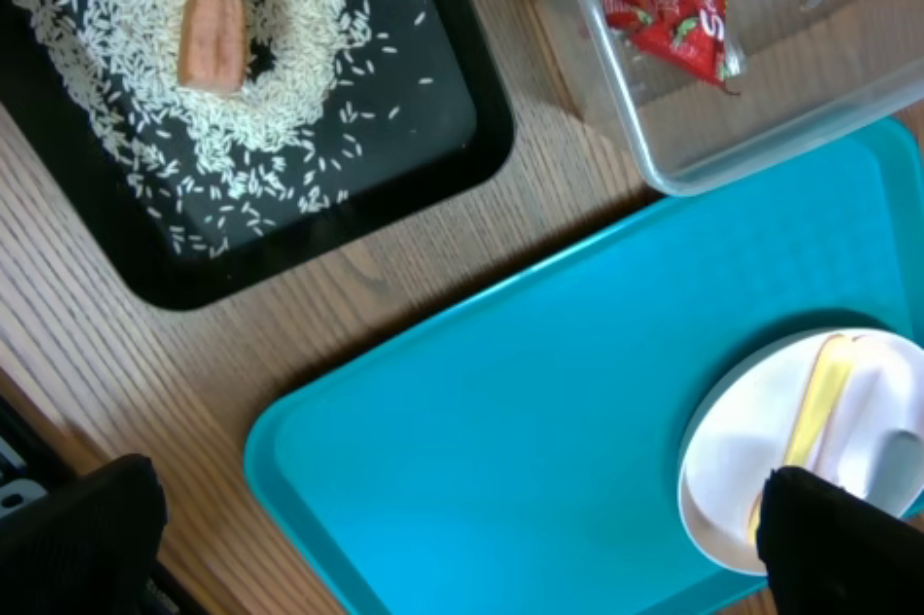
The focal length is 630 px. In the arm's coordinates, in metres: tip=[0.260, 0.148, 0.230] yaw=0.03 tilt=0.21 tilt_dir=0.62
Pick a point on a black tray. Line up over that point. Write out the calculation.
Black tray: at (407, 176)
Spot straight below the gripper: (381, 177)
Gap right in the image ≈ 0.013 m
Gap up in the image ≈ 0.001 m
Image right, in the arm's axes = (cos(yaw), sin(yaw)) = (cos(0.03), sin(0.03)) = (1.000, 0.030)
Image up, in the arm's axes = (-sin(yaw), cos(yaw)) = (-0.030, 1.000)
Move = gap right · image right + gap up · image up = 0.013 · (1.000, 0.030) + 0.001 · (-0.030, 1.000) = (0.013, 0.001) m
Goal = tip + move = (0.260, 0.148) + (0.013, 0.001) = (0.273, 0.149) m
Length of the move = √(0.013² + 0.001²) = 0.013 m
Lined up before moving (within 0.02 m)? 0.013 < 0.02, so yes
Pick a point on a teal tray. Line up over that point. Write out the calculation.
Teal tray: at (463, 468)
Spot straight below the gripper: (381, 177)
Gap right in the image ≈ 0.045 m
Gap up in the image ≈ -0.179 m
Image right, in the arm's axes = (cos(yaw), sin(yaw)) = (cos(0.03), sin(0.03)) = (1.000, 0.030)
Image up, in the arm's axes = (-sin(yaw), cos(yaw)) = (-0.030, 1.000)
Move = gap right · image right + gap up · image up = 0.045 · (1.000, 0.030) + (-0.179) · (-0.030, 1.000) = (0.050, -0.178) m
Goal = tip + move = (0.260, 0.148) + (0.050, -0.178) = (0.310, -0.030) m
Length of the move = √(0.050² + (-0.178)²) = 0.185 m
Lined up before moving (within 0.02 m)? 0.185 ≥ 0.02, so no
